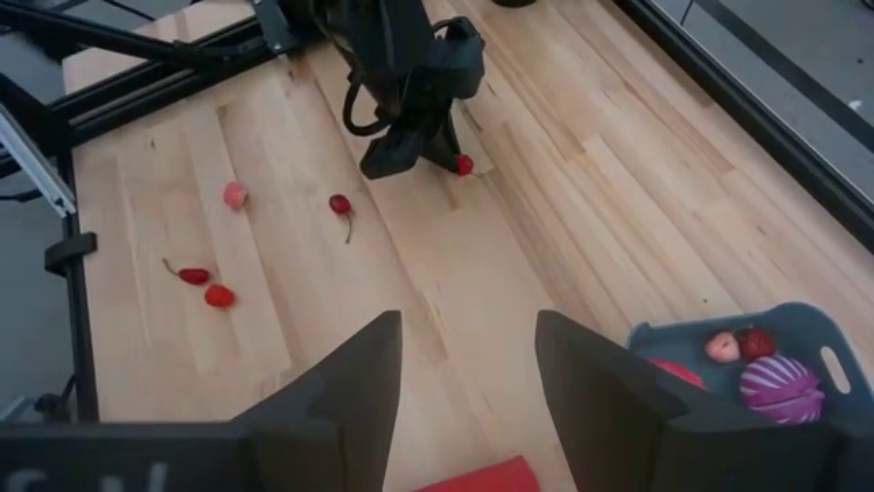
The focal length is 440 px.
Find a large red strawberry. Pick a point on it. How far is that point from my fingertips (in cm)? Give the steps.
Where the fingertips would meet: pixel (476, 325), depth ~ 10.9 cm
Large red strawberry: pixel (754, 339), depth ~ 36.4 cm
Ahead = object depth - fingertip depth = 36.4 - 10.9 = 25.5 cm
Right of the fingertips ~ 25.6 cm
Down from the fingertips ~ 5.6 cm
Distance = sqrt(ahead**2 + right**2 + down**2) = sqrt(25.5**2 + 25.6**2 + 5.6**2) = 36.6 cm
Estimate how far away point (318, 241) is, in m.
0.48
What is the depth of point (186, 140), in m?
0.57
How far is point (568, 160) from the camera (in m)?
0.48
